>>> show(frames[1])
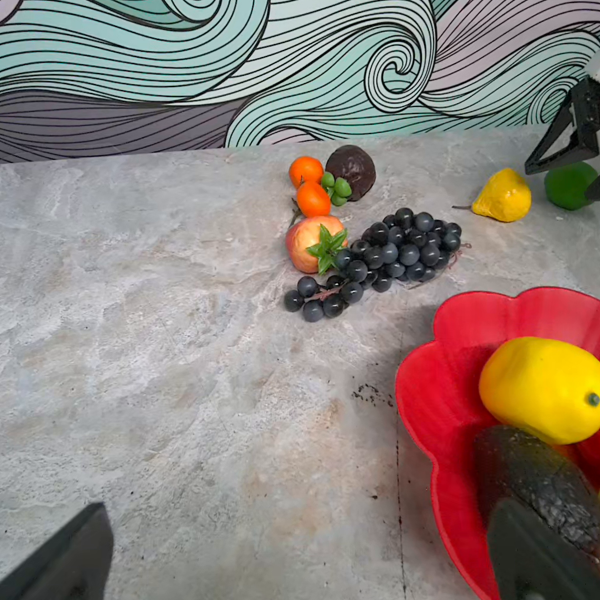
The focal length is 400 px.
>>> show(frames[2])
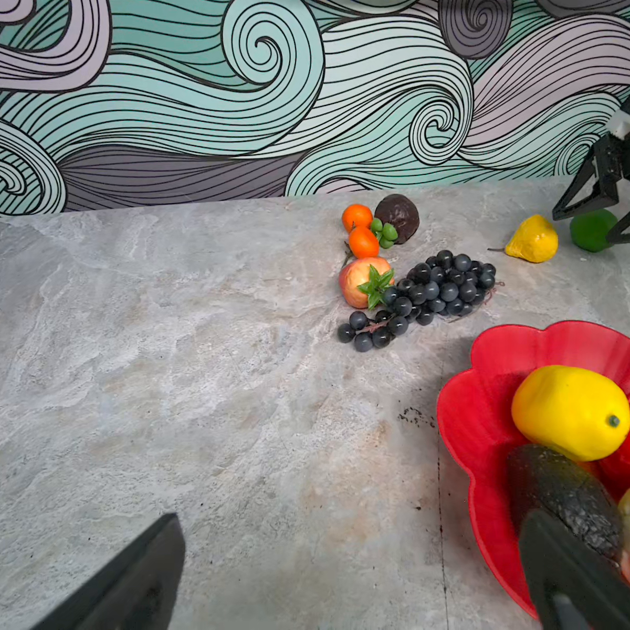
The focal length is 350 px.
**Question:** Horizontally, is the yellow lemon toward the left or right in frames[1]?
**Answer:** Right

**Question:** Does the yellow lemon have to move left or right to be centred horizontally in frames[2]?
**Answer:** Left

